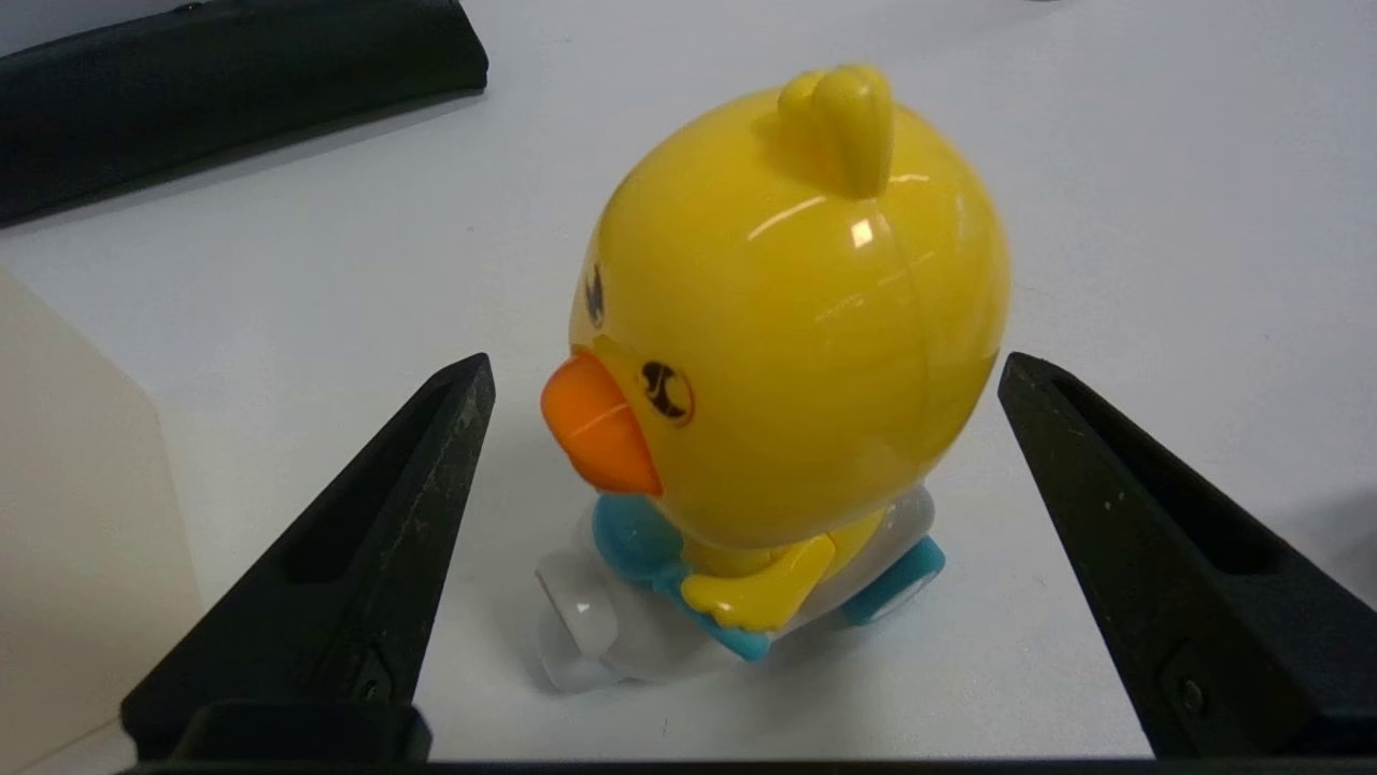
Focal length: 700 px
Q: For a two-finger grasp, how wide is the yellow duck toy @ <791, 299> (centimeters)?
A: 5.5
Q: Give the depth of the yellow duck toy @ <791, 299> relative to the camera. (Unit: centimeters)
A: 7.0
